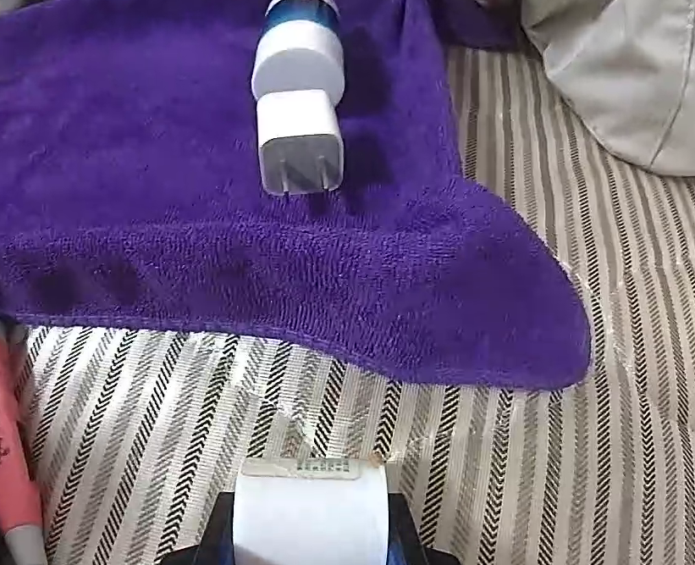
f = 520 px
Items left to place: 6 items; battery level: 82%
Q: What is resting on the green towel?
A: The towel is purple, not green.
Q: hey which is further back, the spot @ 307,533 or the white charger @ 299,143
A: The white charger is deeper.
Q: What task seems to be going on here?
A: Arranging small items on a towel
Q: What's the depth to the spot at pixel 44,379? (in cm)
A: Roughly 13.7 centimeters.
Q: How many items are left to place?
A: 6 items
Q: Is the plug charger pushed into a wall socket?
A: No, it is lying loose on the cloth.
